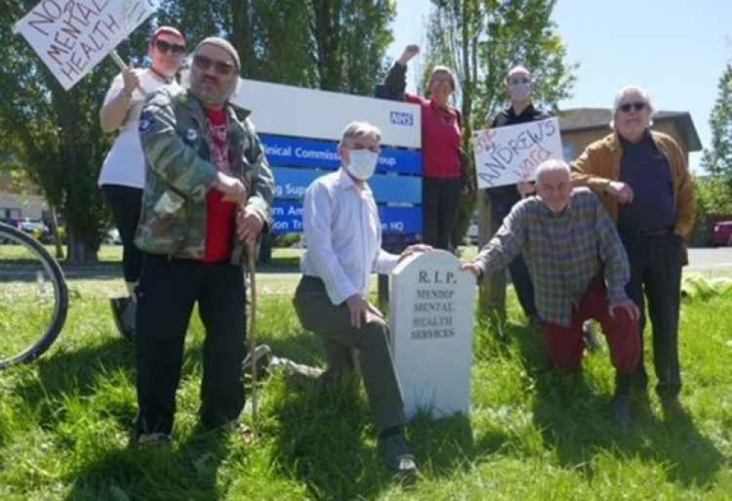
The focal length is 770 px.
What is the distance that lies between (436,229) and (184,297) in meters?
3.34

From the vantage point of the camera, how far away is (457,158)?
6.59 metres

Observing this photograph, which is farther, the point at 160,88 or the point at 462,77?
the point at 462,77

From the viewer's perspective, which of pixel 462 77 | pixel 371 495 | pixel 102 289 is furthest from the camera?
pixel 462 77

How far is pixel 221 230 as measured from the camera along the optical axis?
3.70 m

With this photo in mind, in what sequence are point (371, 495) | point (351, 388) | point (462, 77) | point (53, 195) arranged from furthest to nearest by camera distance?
point (462, 77), point (53, 195), point (351, 388), point (371, 495)

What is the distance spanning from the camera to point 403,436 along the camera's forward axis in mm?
3939

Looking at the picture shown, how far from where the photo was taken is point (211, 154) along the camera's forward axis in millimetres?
3668

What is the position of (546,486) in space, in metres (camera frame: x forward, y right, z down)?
(3.61, 0.84, 1.10)

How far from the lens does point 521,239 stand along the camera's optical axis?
504cm

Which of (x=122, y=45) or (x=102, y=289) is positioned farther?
(x=122, y=45)

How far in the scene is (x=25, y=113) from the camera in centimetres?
2212

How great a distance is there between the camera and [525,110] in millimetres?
6262

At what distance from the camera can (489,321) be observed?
611 cm

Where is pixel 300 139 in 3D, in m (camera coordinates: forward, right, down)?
(5.92, -0.50, -0.85)

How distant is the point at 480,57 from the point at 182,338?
26.2 metres

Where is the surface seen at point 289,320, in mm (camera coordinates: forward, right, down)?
(6066, -601, 549)

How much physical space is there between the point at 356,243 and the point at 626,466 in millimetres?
1825

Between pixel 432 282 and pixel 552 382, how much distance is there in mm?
1244

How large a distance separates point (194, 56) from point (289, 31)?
21.3 m

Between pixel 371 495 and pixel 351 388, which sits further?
pixel 351 388

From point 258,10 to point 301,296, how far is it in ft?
70.1

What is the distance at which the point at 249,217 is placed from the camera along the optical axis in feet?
11.9
